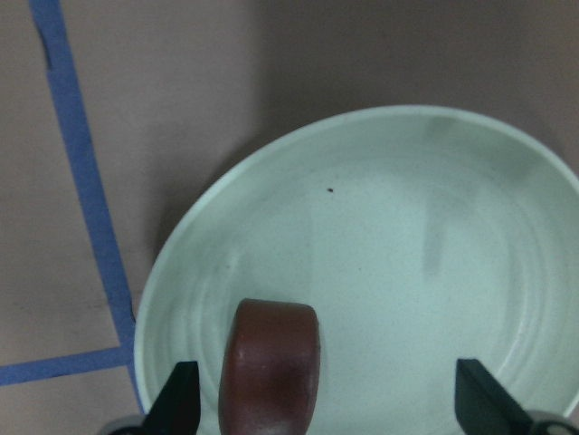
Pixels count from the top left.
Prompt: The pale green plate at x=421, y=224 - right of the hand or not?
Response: Yes

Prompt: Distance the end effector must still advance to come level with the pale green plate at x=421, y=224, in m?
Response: 0.025 meters

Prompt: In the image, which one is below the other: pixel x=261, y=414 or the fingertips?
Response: Pixel x=261, y=414

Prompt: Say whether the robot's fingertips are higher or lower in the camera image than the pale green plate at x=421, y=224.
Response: Lower

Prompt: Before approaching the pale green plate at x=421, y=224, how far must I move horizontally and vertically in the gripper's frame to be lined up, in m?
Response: 0.043 meters to the right and 0.053 meters up

